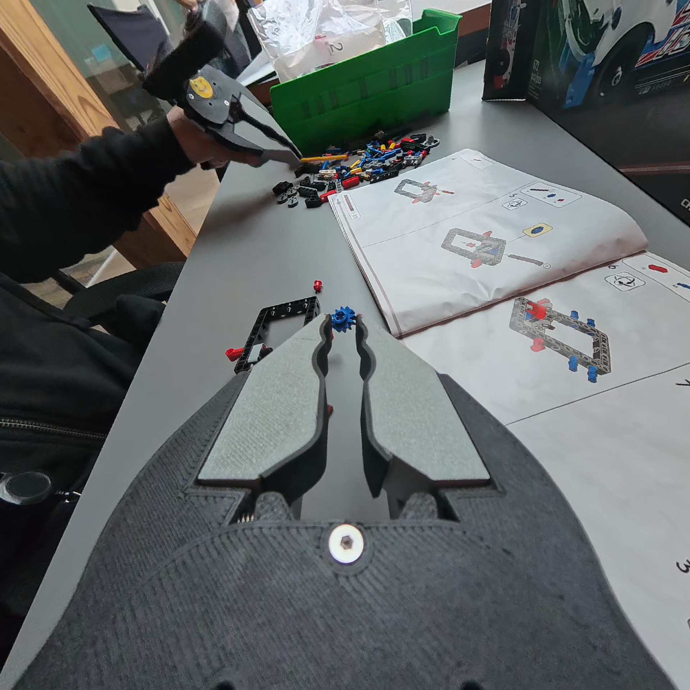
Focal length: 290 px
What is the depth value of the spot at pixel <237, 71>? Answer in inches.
36.4 in

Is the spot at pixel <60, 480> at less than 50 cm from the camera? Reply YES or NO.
YES

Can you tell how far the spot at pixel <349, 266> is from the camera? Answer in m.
0.292 m

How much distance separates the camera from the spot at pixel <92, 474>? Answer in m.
0.217 m

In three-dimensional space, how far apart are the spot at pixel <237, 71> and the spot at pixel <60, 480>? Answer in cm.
121.0 cm

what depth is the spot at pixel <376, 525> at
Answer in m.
0.052 m

